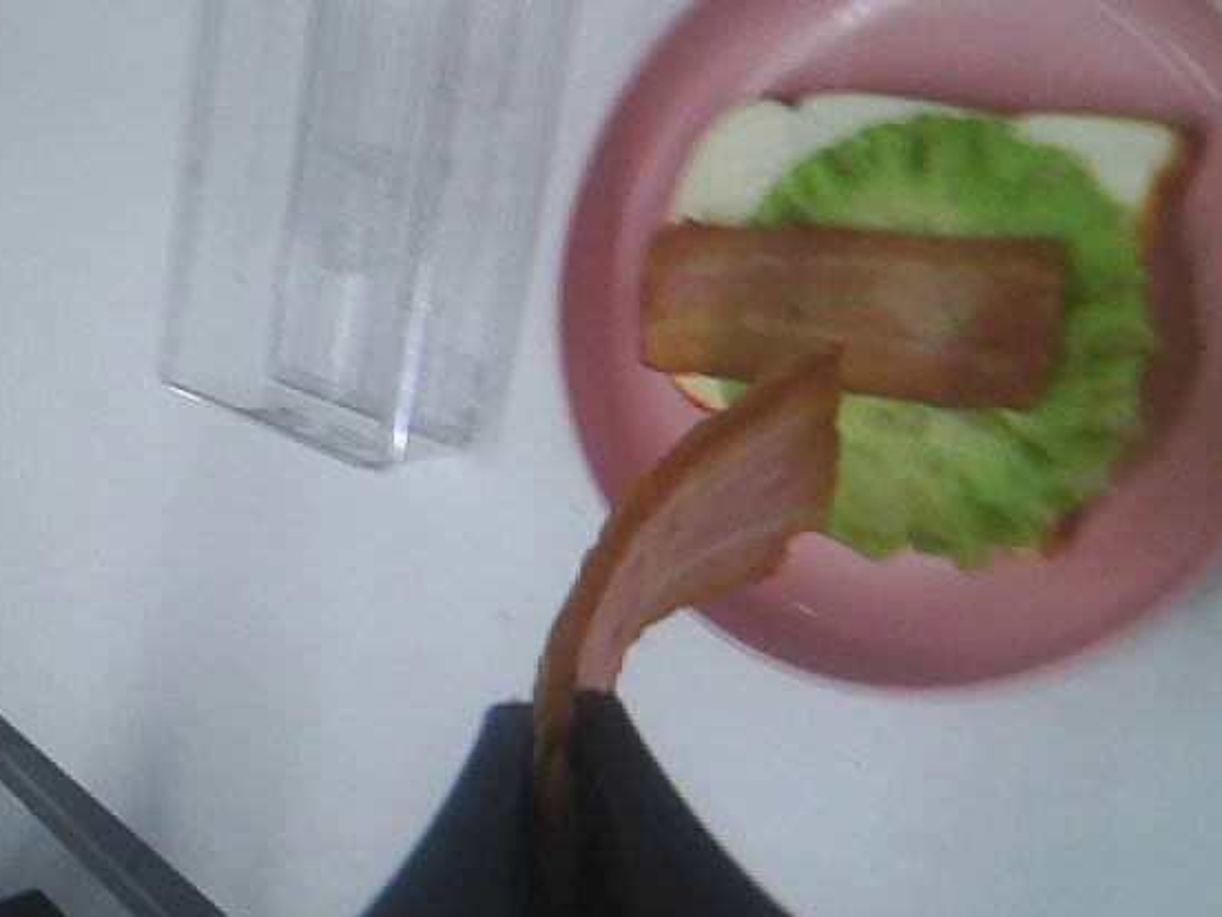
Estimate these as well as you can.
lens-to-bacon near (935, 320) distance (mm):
286
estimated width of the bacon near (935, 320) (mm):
42
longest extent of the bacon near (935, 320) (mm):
120
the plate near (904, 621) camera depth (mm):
320
